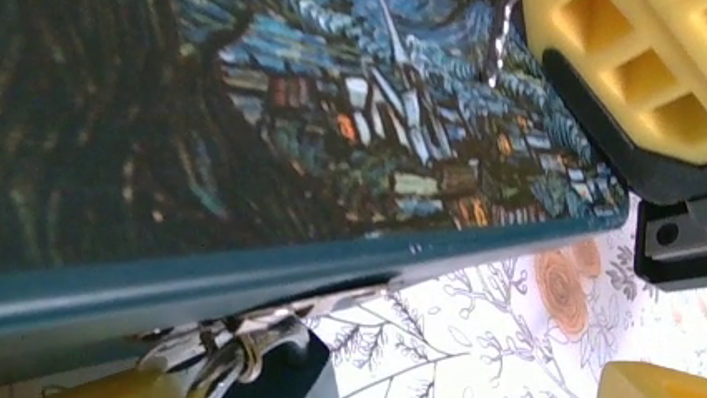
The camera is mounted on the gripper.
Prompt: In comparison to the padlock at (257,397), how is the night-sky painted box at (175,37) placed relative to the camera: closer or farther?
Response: closer

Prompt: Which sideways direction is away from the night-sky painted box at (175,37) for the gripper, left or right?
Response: right

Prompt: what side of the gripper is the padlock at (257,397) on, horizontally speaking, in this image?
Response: left

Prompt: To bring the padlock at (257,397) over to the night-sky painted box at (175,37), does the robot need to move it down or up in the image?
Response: up

